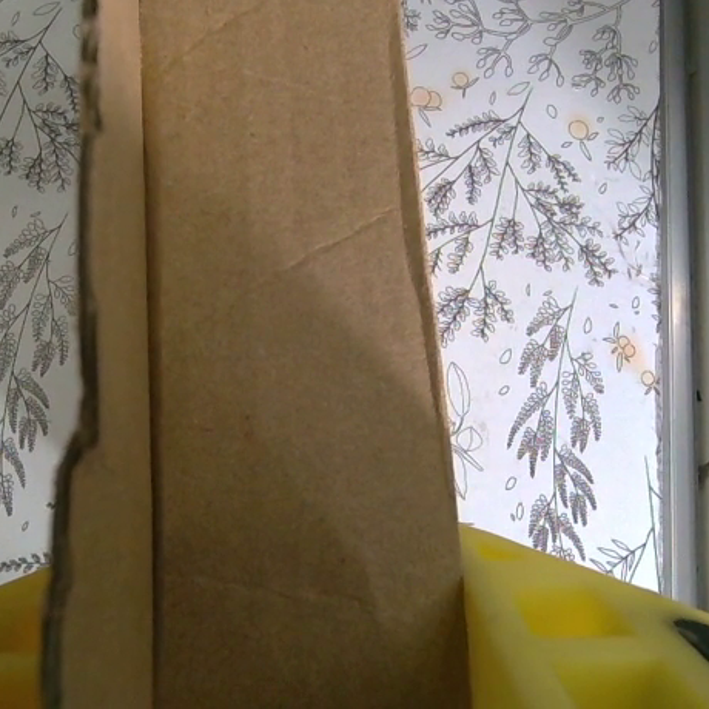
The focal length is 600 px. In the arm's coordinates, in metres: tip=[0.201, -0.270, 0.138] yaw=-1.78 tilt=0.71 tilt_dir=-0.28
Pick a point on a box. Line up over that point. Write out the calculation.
Box: at (256, 517)
Where the gripper would land: (306, 559)
Error right in the image ~ -0.008 m
Error up in the image ~ 0.008 m
Image right, in the arm's axes = (cos(yaw), sin(yaw)) = (cos(-1.78), sin(-1.78)) = (-0.208, -0.978)
Image up, in the arm's axes = (-sin(yaw), cos(yaw)) = (0.978, -0.208)
Move = error right * image right + error up * image up = -0.008 * (-0.208, -0.978) + 0.008 * (0.978, -0.208) = (0.009, 0.006) m
New position = tip + move = (0.201, -0.270) + (0.009, 0.006) = (0.210, -0.264) m
Length of the move = sqrt(0.009**2 + 0.006**2) = 0.011 m
Lined up before moving (within 0.02 m)? 0.011 < 0.02, so yes
